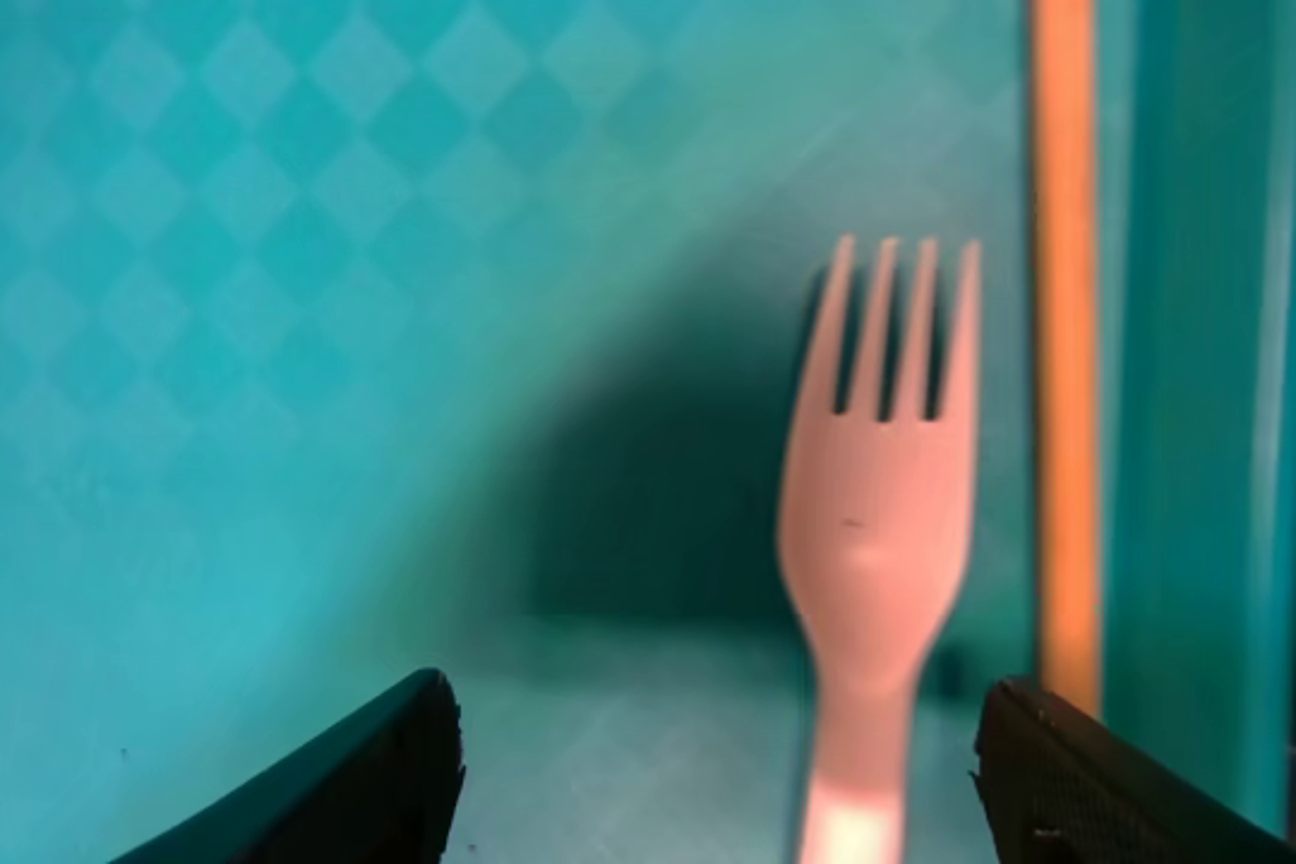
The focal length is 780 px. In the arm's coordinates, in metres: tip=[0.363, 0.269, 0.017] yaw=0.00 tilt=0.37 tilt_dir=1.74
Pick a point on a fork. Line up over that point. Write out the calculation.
Fork: pixel (877, 505)
Where the gripper would land: (726, 660)
Error right in the picture ≈ 0.020 m
Error up in the picture ≈ 0.023 m
Picture right, in the arm's axes = (cos(yaw), sin(yaw)) = (cos(0.00), sin(0.00)) = (1.000, 0.000)
Picture up, in the arm's axes = (-sin(yaw), cos(yaw)) = (0.000, 1.000)
Move = error right × picture right + error up × picture up = 0.020 × (1.000, 0.000) + 0.023 × (0.000, 1.000) = (0.020, 0.023) m
Goal = tip + move = (0.363, 0.269) + (0.020, 0.023) = (0.383, 0.292) m
Distance to move = √(0.020² + 0.023²) = 0.030 m
Lined up to begin with (within 0.02 m)? 0.030 ≥ 0.02, so no
